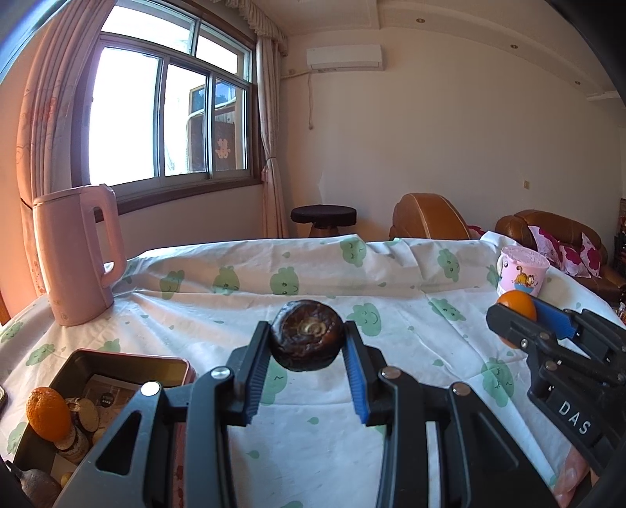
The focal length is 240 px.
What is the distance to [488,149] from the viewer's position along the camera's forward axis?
5.673 feet

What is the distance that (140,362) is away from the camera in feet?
0.537

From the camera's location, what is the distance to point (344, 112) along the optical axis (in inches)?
81.84

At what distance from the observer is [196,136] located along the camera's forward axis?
1.473 metres

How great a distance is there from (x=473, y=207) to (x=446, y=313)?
2.440 m

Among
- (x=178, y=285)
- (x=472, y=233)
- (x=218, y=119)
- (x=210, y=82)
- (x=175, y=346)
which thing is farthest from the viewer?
(x=218, y=119)

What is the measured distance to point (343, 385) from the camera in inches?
7.85

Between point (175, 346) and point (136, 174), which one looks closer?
point (175, 346)

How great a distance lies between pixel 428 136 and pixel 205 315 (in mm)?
2533

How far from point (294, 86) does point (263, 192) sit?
1302 mm

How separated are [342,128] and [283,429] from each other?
8.405 ft

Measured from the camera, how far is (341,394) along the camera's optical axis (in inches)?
7.44

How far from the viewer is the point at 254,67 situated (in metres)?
1.741

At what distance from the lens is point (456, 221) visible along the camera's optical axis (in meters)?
1.131

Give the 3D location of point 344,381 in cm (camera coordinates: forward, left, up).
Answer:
(20.4, -3.6, -10.6)

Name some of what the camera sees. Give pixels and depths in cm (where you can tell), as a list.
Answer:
- stool (323,217): 200.6 cm
- dark brown round fruit (307,335): 10.5 cm
- metal tin (129,362): 16.2 cm
- pink kettle (74,254)

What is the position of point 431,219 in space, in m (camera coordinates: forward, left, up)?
(1.179, -0.694, 0.264)

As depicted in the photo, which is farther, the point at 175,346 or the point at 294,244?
the point at 294,244
